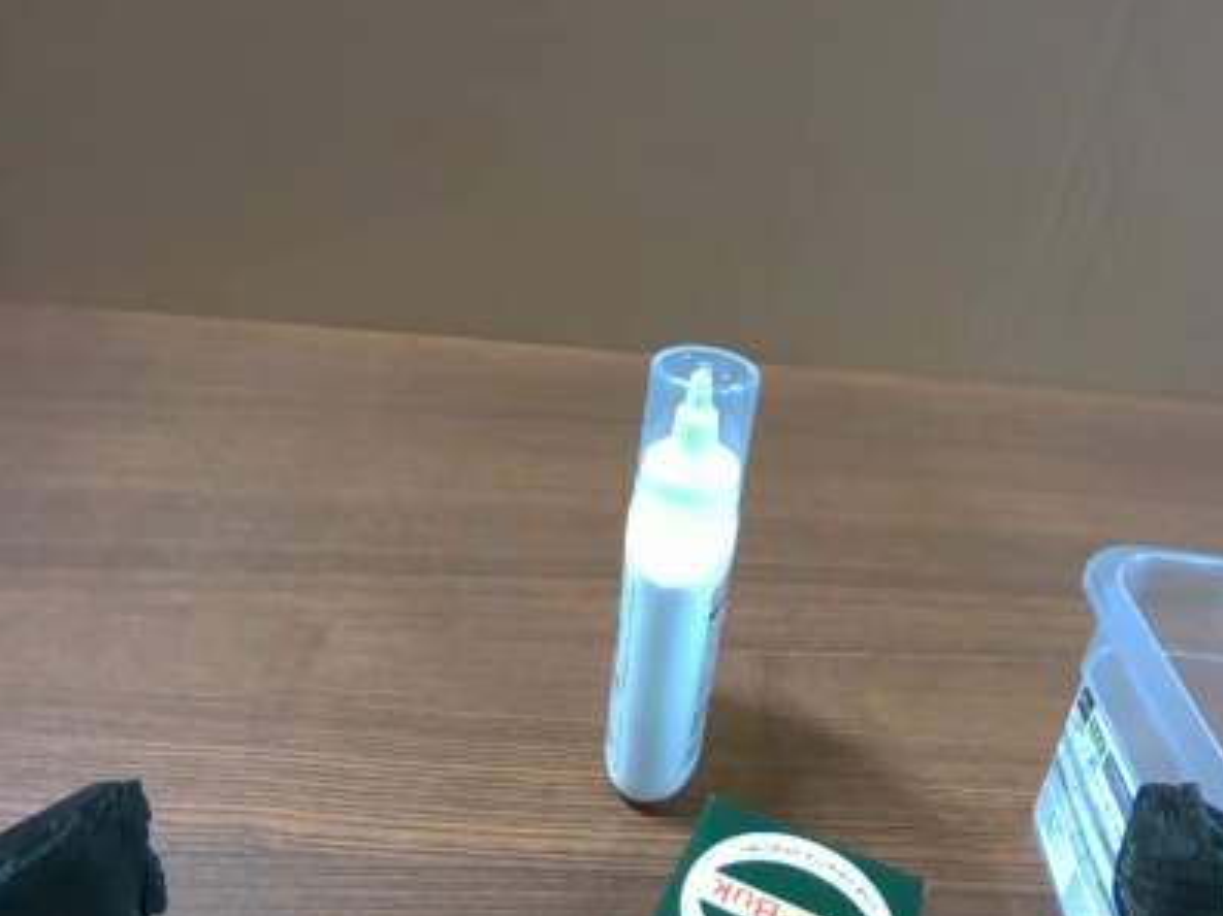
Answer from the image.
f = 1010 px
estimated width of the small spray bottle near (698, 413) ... 2.8 centimetres
